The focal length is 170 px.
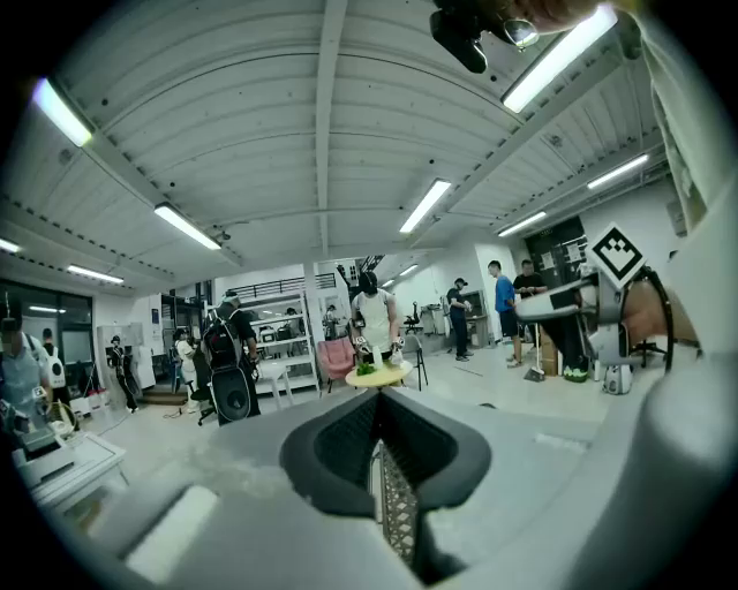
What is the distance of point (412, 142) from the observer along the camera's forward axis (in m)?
1.372

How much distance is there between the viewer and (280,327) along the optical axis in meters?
2.955

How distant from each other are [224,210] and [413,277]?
16.088 ft

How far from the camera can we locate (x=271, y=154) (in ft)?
3.994

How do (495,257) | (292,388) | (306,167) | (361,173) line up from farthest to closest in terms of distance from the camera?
(495,257)
(292,388)
(361,173)
(306,167)

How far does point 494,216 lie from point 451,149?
91.28 inches

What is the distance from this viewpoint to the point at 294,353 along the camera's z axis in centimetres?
421.8

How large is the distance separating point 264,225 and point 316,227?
2.771ft

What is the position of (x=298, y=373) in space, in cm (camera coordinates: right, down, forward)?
(-164.4, 159.1, 340.0)

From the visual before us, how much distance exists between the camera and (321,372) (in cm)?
317.7

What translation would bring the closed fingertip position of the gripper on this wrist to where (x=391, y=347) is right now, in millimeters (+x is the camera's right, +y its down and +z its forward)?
(164, 421, 1591)

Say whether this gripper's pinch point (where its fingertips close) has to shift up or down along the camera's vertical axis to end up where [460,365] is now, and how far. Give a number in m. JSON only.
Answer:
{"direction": "down", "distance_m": 1.099}

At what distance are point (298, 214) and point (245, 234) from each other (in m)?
1.137

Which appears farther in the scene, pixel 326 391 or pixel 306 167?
pixel 326 391

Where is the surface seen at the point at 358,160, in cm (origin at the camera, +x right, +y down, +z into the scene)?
(-17.3, -148.9, 154.7)

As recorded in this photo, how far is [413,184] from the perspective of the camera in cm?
205.5

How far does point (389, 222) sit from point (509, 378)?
312.3cm

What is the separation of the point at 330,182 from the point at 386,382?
85.91 inches

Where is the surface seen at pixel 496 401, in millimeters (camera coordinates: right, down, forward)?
(1330, 1107, 1501)

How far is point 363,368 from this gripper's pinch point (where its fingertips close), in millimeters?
1415

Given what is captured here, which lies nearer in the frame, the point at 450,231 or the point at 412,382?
the point at 412,382

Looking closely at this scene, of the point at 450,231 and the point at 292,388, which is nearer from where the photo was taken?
the point at 292,388

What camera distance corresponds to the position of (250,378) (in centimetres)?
135.7

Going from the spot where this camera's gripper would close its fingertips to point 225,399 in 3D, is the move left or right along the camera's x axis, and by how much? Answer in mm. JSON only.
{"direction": "left", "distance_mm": 1272}

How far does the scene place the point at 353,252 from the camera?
3.683 metres

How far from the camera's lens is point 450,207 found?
95.86 inches

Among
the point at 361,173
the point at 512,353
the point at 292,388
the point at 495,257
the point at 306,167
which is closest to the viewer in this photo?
the point at 306,167
